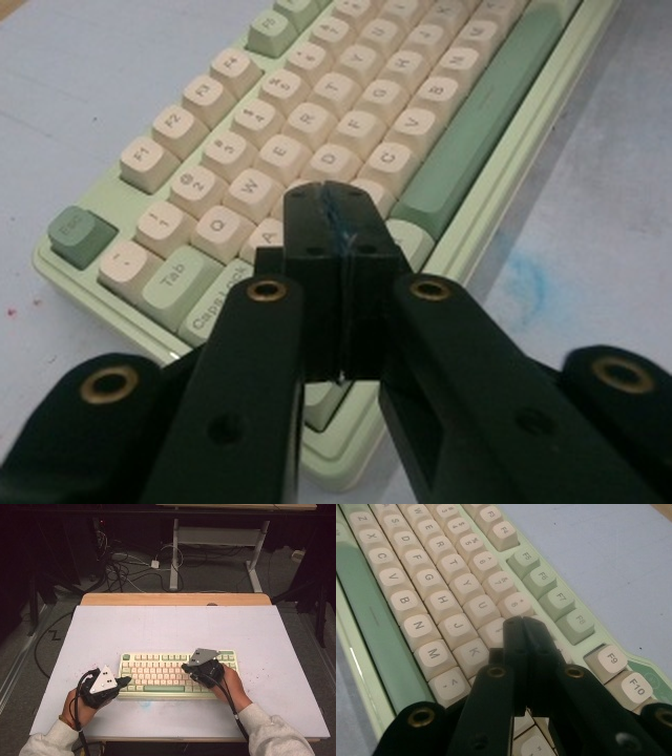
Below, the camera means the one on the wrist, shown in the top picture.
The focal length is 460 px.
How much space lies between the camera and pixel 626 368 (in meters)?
0.064

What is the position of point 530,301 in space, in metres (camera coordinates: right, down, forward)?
(0.066, 0.017, 0.160)

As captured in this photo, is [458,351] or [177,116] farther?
[177,116]

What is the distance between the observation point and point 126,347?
17.0 centimetres

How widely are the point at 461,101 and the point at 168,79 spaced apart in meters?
0.171

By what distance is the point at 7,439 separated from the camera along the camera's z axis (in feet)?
0.514

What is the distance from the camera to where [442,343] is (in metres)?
0.066

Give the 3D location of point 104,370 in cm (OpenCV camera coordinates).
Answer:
(-3.2, 1.6, 6.0)

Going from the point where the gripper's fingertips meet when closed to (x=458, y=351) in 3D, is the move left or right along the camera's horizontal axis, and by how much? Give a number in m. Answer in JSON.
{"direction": "right", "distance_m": 0.021}

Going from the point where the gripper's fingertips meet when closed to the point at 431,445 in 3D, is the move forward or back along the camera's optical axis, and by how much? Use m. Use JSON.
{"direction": "back", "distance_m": 0.036}

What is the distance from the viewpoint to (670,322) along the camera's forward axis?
5.95 inches

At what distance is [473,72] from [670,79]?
9.0cm

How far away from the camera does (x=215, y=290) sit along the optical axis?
144 mm

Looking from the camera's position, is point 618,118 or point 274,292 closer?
point 274,292

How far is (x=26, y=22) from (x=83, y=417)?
0.388 meters

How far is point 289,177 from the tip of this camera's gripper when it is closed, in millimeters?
65

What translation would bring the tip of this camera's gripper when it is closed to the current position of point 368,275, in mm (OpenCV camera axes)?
(10, 9, -23)

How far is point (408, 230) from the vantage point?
14.8 cm

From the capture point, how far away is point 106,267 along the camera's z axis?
0.147 meters

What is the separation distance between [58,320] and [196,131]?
9.8 centimetres

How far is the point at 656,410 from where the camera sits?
5.8cm

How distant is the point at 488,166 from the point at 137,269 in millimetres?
126

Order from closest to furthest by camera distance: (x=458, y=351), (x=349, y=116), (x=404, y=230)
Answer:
(x=458, y=351), (x=404, y=230), (x=349, y=116)

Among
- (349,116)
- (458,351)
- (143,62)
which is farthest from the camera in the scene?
(143,62)

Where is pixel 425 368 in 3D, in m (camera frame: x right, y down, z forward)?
(0.012, 0.016, 0.065)

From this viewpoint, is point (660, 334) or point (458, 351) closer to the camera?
point (458, 351)

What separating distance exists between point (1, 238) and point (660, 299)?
27.6 cm
